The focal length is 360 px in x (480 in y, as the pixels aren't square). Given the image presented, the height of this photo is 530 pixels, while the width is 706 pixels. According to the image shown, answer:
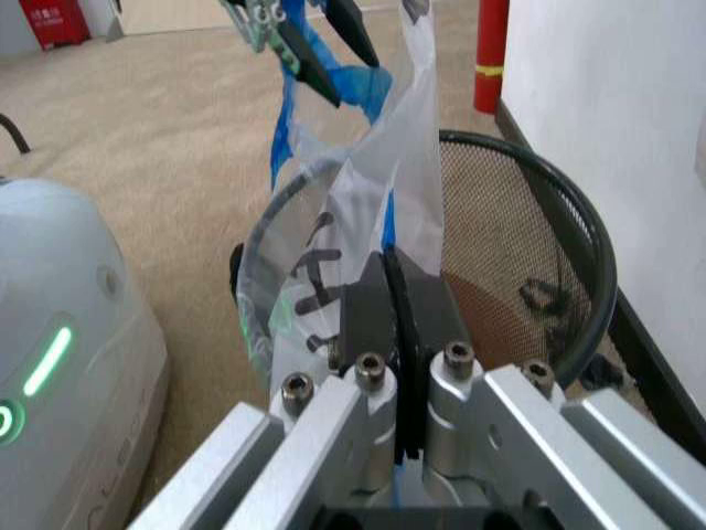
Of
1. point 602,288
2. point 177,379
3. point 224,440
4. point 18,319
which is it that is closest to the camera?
point 224,440

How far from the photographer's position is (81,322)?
35.5cm

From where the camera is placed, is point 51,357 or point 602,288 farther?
point 51,357

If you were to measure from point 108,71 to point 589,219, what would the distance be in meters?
2.380

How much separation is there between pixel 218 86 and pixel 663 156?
1519 millimetres

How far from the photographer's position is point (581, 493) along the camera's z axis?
5.5cm

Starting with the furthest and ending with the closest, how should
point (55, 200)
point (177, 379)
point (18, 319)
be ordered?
point (177, 379)
point (55, 200)
point (18, 319)

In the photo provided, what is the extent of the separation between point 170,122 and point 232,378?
1.039 m

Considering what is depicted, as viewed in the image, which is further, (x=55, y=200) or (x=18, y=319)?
(x=55, y=200)

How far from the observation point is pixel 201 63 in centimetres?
180.2

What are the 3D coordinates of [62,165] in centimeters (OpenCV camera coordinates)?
(-94.9, -25.1, 116.7)

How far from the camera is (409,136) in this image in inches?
6.36

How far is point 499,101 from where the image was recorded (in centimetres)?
93.6

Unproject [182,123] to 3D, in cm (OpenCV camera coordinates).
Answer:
(-60.6, -39.0, 129.0)

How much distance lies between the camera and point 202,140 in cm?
116.0

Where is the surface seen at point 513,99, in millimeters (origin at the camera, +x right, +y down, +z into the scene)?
(384, -293, 836)

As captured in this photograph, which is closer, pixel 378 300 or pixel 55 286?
pixel 378 300

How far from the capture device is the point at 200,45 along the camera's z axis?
2.061 metres

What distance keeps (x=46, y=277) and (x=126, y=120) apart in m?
1.251

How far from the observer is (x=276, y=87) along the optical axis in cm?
142.6

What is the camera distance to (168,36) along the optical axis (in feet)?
7.786

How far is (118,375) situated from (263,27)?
32.9cm
